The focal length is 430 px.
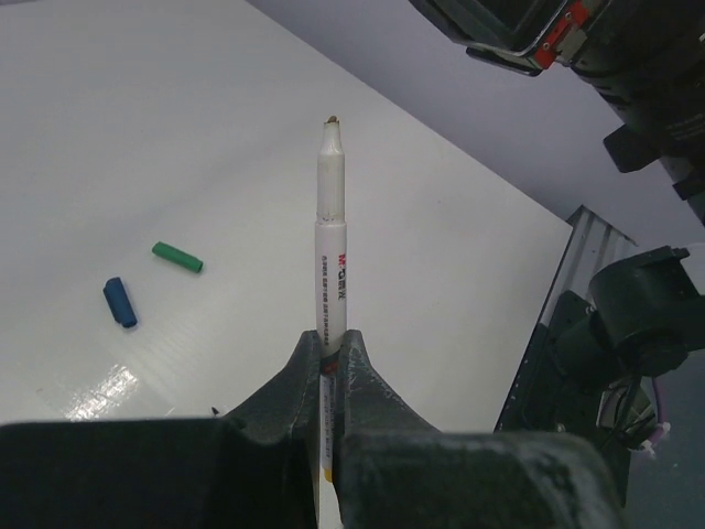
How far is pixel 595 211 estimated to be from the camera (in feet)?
2.10

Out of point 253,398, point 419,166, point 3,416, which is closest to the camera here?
point 253,398

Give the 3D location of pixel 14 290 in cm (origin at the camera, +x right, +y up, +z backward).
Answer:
(-25.2, -1.6, -31.1)

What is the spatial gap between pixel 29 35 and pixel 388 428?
0.63 metres

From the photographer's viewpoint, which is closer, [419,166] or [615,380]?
[615,380]

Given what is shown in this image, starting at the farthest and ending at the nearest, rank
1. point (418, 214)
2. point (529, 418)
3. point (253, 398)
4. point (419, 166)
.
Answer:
point (419, 166) → point (418, 214) → point (529, 418) → point (253, 398)

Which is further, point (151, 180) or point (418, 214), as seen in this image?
point (418, 214)

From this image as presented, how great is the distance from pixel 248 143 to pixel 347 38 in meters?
0.32

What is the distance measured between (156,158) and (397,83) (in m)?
0.41

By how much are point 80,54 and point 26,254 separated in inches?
11.52

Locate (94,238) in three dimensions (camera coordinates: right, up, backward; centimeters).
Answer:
(-22.2, 2.5, -35.7)

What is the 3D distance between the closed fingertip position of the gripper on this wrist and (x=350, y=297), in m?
0.26

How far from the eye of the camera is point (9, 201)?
0.35m

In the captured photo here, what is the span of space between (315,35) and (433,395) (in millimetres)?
621

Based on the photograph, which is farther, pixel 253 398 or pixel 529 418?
pixel 529 418

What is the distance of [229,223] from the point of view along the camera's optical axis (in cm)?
41.4

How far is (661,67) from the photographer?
0.539 feet

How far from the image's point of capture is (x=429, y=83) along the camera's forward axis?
0.66 metres

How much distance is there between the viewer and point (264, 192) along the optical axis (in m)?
0.45

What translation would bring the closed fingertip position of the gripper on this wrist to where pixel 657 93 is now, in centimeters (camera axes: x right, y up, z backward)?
(13.2, 9.8, -2.8)

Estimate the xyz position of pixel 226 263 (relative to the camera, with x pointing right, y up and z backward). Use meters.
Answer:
(-0.119, 0.004, -0.386)

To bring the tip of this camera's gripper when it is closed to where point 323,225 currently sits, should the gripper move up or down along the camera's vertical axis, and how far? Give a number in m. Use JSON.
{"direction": "up", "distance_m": 0.038}

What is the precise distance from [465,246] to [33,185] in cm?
43.6

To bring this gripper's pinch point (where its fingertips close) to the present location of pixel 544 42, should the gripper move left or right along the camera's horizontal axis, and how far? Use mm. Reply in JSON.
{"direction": "right", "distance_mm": 68}

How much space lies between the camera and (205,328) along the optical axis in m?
0.34

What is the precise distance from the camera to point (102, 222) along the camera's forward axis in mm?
369

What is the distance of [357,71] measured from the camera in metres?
0.71
